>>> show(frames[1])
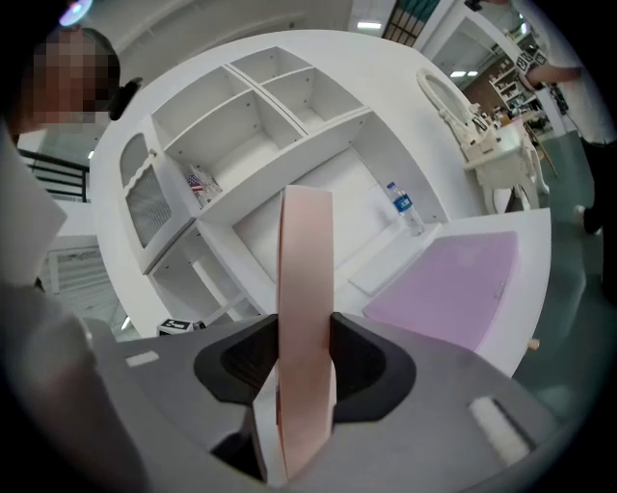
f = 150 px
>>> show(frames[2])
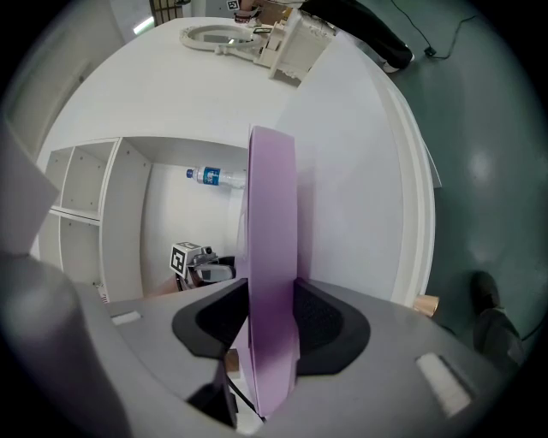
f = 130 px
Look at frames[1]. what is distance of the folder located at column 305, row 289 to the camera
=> Roughly 10.5 cm from the viewpoint.
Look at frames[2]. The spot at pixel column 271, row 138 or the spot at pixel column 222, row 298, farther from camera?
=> The spot at pixel column 271, row 138 is the more distant one.
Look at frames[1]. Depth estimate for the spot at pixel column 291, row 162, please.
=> I'd estimate 44.6 cm.
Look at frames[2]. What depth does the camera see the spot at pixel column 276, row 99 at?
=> Close to 64.1 cm.
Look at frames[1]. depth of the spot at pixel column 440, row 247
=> The spot at pixel column 440, row 247 sits about 31.2 cm away.
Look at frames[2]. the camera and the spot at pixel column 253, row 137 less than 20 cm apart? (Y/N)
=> Y
